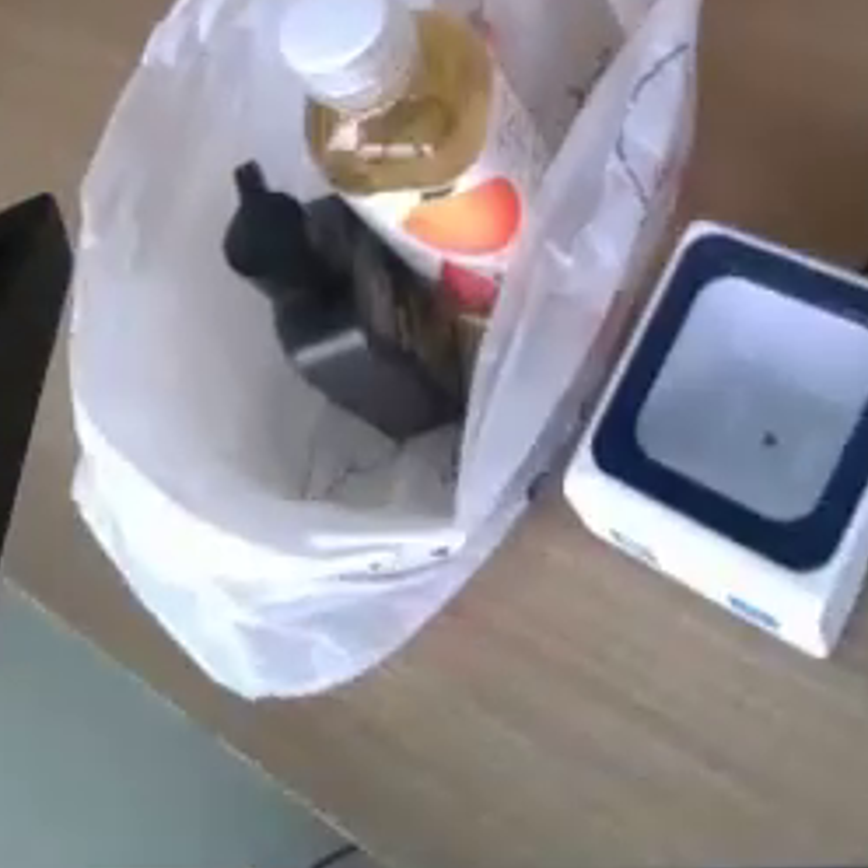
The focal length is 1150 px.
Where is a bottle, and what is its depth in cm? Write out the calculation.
Position in the image: (428, 152)
Opposite edges: (346, 199), (492, 53)
Size in the image = √((492 - 346)² + (199 - 53)²) = 206 px
Real size ≈ 6.8 cm
Distance from the camera = focal length · real size / size in the image = 1150 · 6.8 / 206 = 38.0 cm
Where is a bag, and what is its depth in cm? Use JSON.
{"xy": [295, 533], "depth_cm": 38.3}
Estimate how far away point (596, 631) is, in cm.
41.0
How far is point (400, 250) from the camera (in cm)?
42.6
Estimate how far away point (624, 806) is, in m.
0.382
